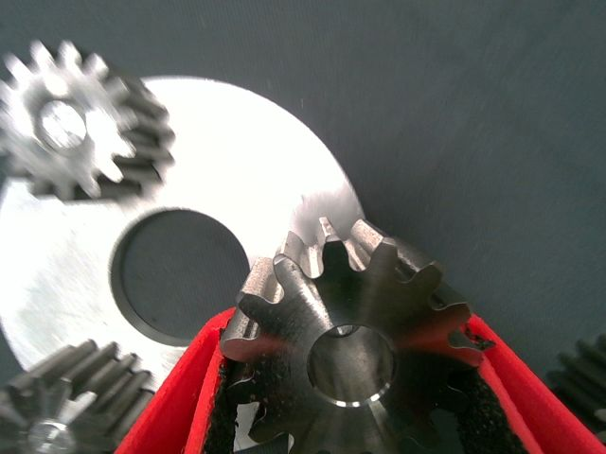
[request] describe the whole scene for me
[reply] Red gripper fingers with dark inner pads hold a steel gear with a center bore near the bottom of the view. Behind it, a round silver plate with a hole lies on a dark surface. Another gear sits at the upper left, and more toothed parts are partly visible at the lower left and right edge.
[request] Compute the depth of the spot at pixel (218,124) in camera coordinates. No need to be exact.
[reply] roughly 0.12 m
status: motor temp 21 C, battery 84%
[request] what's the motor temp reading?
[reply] The motor temp is 21 C.
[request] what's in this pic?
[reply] A gripper with red fingers holds a metal gear above a flat metal disc with a hole in it, with more gears around.
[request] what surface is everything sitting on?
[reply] A plain dark grey surface.
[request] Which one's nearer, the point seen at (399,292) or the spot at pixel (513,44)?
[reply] the point seen at (399,292)
